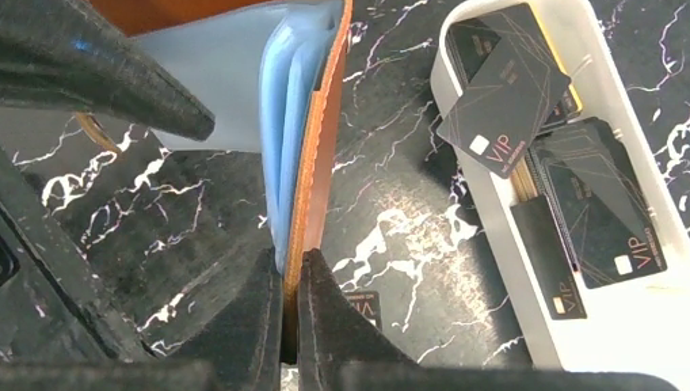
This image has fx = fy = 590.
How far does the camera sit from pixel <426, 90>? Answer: About 47.2 centimetres.
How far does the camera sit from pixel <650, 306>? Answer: About 39.2 centimetres.
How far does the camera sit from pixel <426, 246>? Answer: About 45.4 centimetres.
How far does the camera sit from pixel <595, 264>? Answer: About 39.1 centimetres.
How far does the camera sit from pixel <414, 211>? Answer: About 45.8 centimetres.
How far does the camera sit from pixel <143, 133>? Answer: About 47.2 centimetres.
